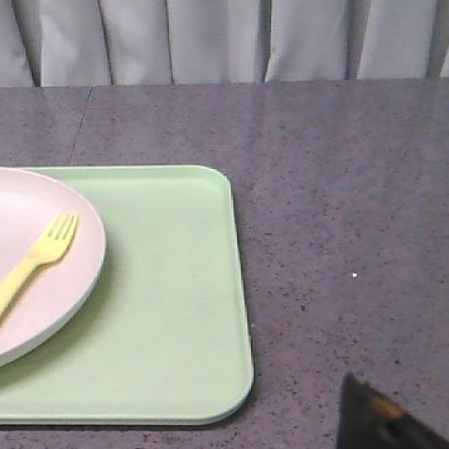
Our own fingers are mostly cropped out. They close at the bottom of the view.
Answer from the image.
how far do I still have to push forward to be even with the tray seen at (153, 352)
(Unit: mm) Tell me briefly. About 244 mm along the axis.
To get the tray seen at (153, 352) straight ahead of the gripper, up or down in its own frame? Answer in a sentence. It's down in the gripper's frame.
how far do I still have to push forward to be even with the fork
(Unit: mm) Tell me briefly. About 341 mm along the axis.
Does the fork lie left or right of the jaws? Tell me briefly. left
